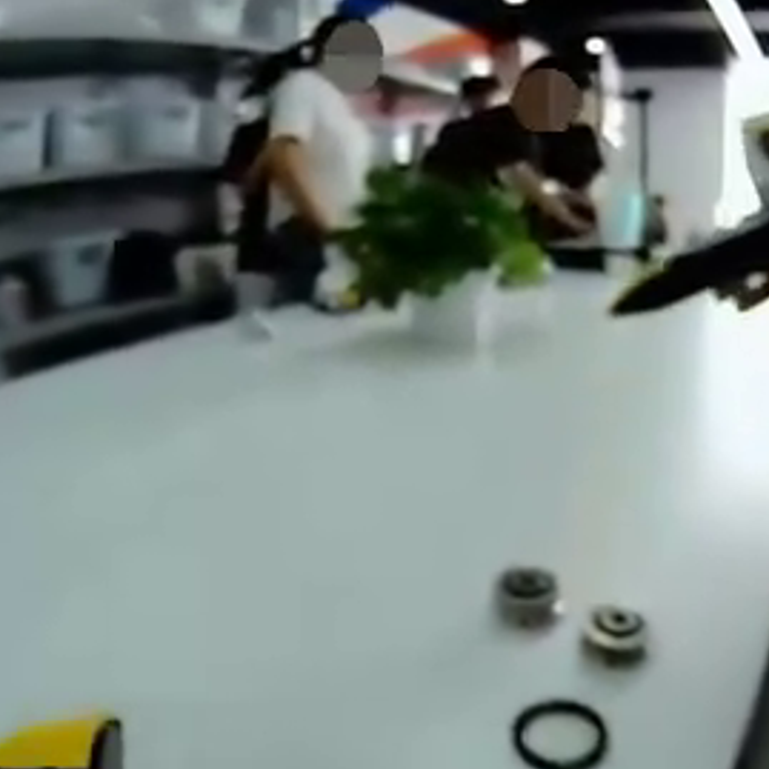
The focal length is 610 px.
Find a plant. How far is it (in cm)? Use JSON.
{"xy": [424, 235], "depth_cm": 91.0}
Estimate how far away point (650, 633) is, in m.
0.34
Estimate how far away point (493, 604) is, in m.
0.37
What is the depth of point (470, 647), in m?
0.34
